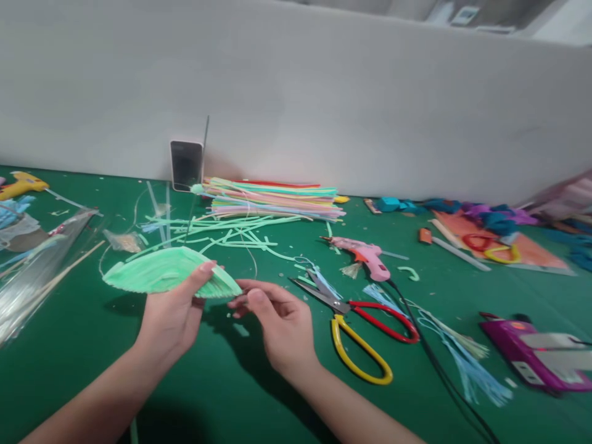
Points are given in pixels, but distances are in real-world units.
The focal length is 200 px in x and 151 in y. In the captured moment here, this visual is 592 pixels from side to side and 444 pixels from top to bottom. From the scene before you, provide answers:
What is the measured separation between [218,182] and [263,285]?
1.037ft

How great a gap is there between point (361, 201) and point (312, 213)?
0.225 meters

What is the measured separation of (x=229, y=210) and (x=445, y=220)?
601mm

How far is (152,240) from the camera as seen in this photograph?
12.58 inches

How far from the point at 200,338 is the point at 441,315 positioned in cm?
39.7

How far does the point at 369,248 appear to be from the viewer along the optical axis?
0.456 m

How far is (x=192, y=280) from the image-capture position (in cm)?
18.2

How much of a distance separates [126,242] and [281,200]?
33.6 cm

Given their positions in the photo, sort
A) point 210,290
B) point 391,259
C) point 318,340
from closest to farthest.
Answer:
point 210,290 < point 318,340 < point 391,259

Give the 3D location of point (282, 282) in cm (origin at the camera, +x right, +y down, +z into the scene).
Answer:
(-2.5, 13.8, 34.7)

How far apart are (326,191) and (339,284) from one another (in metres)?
0.268

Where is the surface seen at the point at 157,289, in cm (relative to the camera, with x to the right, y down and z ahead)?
(-14.9, 9.9, 18.2)

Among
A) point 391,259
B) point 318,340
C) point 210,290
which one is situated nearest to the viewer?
point 210,290

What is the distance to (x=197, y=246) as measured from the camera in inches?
13.51

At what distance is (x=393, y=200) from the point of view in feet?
2.068

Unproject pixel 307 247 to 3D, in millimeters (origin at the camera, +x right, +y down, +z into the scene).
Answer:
(19, 70, 434)

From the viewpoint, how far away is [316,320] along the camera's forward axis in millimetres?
317

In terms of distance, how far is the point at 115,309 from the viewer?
22.0 cm

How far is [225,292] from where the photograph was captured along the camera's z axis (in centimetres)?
20.0

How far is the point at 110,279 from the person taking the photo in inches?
6.56

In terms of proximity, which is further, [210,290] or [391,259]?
[391,259]
